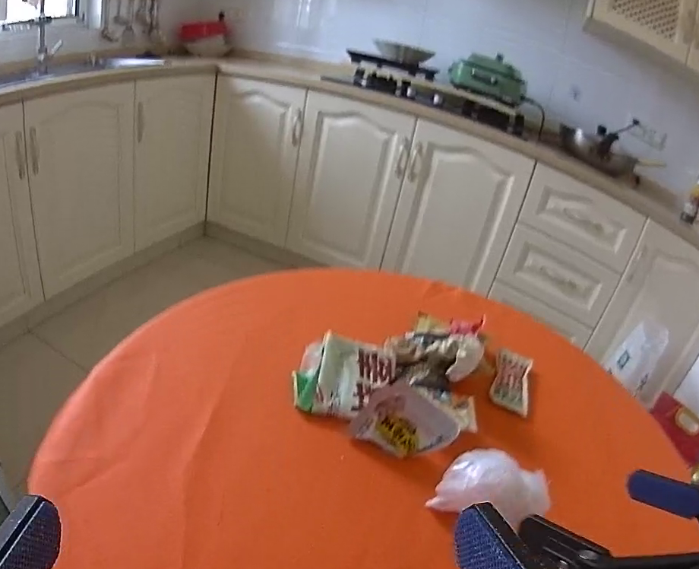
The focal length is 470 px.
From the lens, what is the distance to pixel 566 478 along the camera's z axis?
1.174 feet

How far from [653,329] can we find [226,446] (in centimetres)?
164.0

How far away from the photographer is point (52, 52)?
58.54 inches

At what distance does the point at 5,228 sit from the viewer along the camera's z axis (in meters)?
1.136

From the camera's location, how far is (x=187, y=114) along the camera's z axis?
170.4 cm

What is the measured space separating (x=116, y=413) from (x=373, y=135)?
1.484m

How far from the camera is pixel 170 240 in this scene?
6.170 ft

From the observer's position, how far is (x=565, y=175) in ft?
4.720

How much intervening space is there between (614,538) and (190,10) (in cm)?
259.4

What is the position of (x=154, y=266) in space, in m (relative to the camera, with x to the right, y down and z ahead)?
(-0.736, -0.083, 1.775)

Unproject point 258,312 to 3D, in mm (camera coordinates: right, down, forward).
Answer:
(-85, 26, 457)

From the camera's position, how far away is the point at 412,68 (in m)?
1.657

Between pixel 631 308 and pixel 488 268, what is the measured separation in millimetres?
528

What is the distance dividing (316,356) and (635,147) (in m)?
1.926

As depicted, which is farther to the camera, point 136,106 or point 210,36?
point 210,36

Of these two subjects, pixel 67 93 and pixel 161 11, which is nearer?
pixel 67 93

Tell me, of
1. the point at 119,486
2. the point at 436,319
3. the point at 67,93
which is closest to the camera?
the point at 119,486

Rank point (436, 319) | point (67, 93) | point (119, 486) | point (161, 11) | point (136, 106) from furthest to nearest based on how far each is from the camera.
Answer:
point (161, 11)
point (136, 106)
point (67, 93)
point (436, 319)
point (119, 486)

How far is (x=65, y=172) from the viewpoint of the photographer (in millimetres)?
1285

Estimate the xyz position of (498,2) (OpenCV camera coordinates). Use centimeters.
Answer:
(65.3, -117.1, 171.8)

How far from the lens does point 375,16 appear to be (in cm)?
193.9

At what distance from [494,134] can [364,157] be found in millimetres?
462

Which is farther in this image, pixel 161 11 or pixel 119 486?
pixel 161 11
